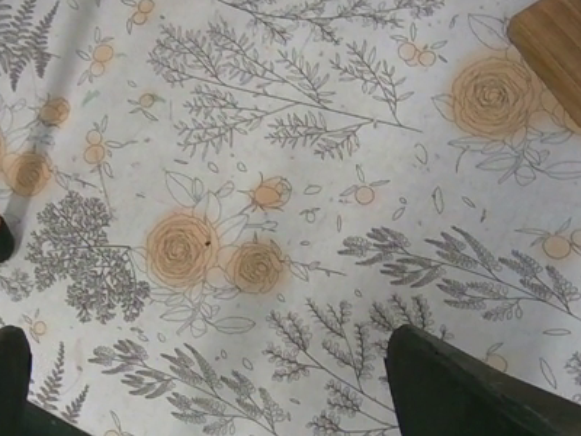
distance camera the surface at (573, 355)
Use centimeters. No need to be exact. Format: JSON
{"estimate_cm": 29}
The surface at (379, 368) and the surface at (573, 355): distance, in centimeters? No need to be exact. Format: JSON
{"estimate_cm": 8}
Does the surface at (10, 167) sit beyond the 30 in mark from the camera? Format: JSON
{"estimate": false}
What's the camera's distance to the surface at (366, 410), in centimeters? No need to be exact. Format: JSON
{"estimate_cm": 30}
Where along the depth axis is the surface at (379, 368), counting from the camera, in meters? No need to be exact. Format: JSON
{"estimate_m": 0.30}
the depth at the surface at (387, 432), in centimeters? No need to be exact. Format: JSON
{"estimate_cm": 29}
